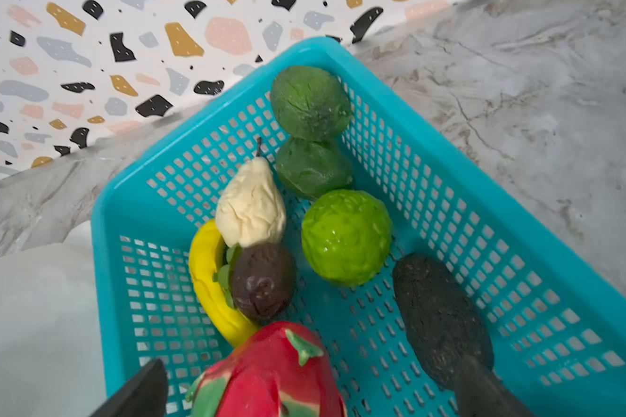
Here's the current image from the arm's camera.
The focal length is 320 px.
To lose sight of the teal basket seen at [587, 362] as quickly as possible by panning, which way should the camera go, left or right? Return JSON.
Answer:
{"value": "left"}
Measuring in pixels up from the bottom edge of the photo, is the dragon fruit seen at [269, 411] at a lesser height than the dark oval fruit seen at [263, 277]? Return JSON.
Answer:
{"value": "yes"}
